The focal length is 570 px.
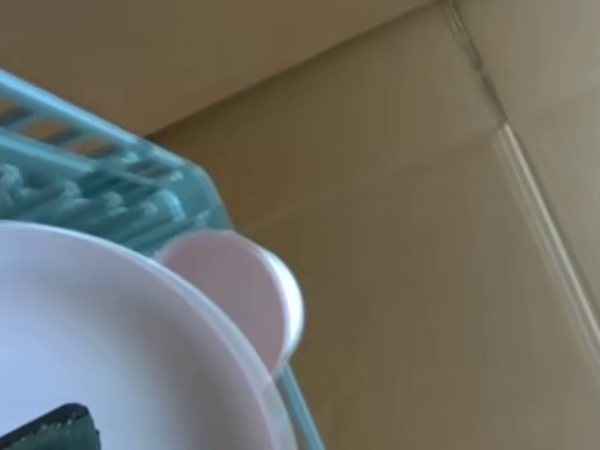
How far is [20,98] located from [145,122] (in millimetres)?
385

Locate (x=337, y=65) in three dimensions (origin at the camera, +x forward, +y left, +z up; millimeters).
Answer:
(781, -54, 219)

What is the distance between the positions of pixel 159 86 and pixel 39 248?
1.483 ft

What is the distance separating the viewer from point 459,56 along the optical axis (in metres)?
0.741

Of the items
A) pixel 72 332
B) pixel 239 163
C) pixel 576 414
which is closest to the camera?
pixel 72 332

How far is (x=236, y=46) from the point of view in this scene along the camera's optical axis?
65.4cm

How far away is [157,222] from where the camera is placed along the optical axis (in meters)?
0.578

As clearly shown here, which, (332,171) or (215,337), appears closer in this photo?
(215,337)

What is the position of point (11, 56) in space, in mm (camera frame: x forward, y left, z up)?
(548, 258, 152)

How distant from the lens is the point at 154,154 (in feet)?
1.688

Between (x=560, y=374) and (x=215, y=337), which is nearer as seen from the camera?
(x=215, y=337)

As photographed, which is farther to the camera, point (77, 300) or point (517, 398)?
point (517, 398)

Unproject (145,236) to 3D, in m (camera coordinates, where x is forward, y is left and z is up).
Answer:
(0.555, 0.143, -0.011)

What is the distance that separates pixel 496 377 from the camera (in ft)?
2.243

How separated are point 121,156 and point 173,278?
242mm

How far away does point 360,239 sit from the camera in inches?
29.47

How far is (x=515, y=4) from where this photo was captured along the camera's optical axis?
0.729 m

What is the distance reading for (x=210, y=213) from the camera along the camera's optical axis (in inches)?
24.50

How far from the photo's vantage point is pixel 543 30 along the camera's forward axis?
0.716m

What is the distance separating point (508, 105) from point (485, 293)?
0.248 metres

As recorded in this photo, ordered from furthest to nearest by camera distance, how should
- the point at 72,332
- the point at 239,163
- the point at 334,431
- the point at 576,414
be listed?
the point at 239,163 > the point at 334,431 > the point at 576,414 > the point at 72,332

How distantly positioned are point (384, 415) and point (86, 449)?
2.192 ft

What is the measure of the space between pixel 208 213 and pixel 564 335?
0.452 m
